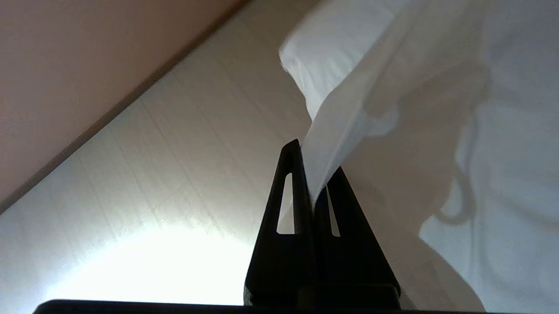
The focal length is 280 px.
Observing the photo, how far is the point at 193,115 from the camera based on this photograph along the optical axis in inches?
46.53

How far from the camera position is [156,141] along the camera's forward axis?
1.223m

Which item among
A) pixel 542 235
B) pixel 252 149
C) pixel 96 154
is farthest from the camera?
pixel 96 154

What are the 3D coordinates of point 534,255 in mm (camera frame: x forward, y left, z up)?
(294, -265, -98)

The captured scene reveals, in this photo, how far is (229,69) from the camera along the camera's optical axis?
1.165m

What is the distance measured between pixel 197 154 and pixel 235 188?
22.7cm

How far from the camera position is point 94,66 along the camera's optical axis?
107.8 centimetres

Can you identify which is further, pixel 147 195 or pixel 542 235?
pixel 147 195

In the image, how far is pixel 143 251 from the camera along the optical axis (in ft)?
3.700

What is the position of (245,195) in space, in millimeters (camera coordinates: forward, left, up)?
(1035, 125, -124)

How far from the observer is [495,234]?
0.308 meters

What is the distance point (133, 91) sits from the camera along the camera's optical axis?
125.1 centimetres

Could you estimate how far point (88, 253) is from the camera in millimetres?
1206

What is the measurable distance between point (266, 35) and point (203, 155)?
54.9 centimetres

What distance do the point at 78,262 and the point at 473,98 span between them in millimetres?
1486

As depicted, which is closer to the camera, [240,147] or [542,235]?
[542,235]

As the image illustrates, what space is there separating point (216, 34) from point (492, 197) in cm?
120.2
